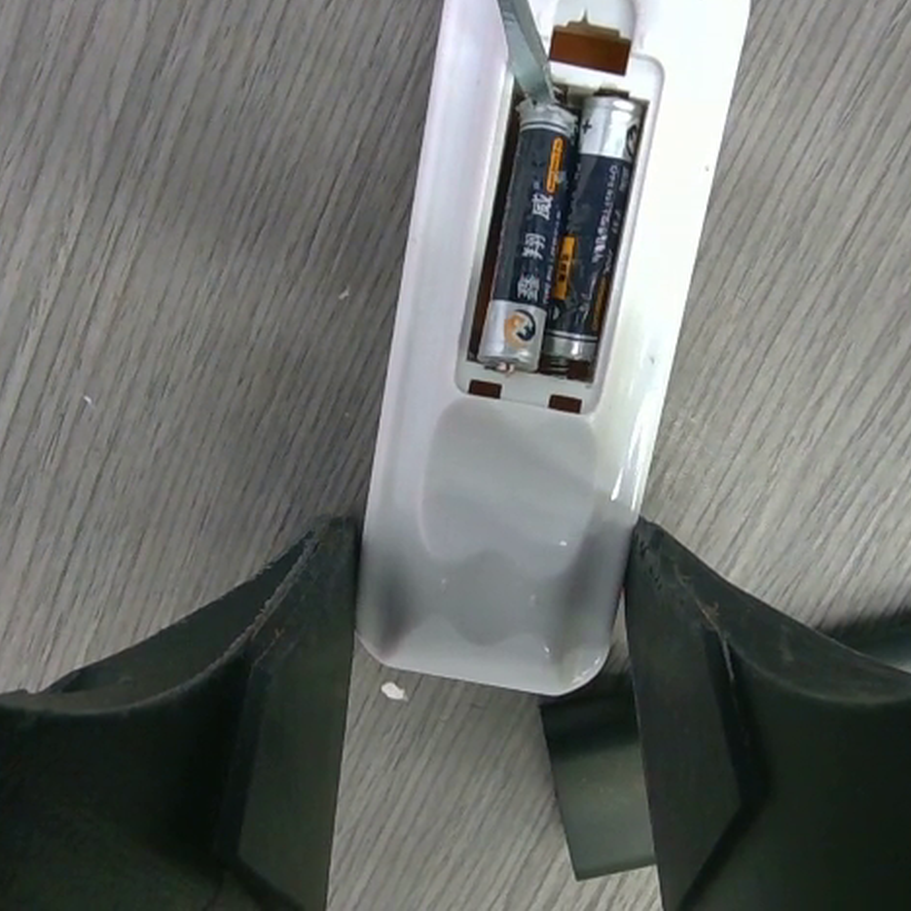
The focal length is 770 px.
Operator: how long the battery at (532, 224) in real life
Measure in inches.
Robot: 1.7 inches
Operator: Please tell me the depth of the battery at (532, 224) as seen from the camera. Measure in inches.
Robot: 4.8 inches
